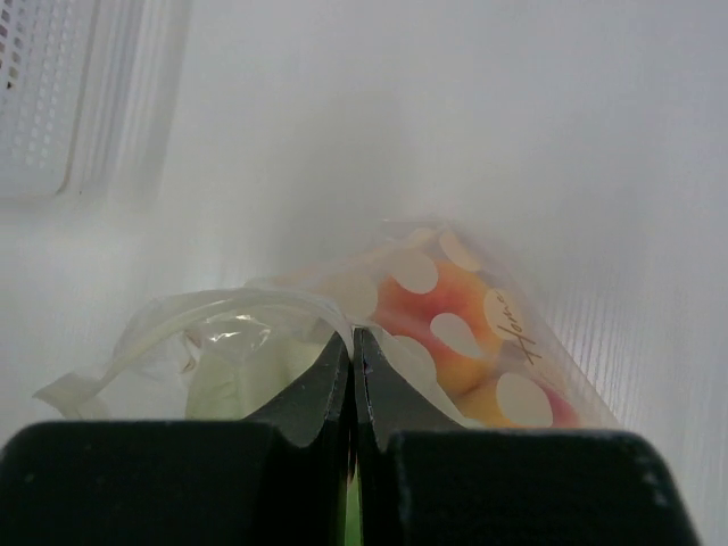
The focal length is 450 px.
Q: How far is the point at <29, 383> from where the picture was taken (cm)? Reply in plain English.
A: The depth is 36.7 cm.
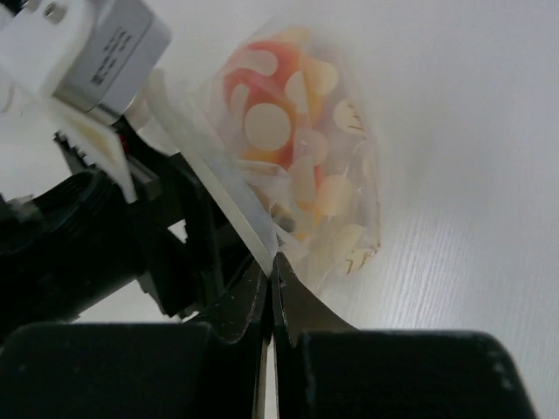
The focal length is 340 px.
Q: How far is the point at <141, 72> from where the picture was taken (cm)? Reply in plain English.
A: The depth is 12.2 cm.
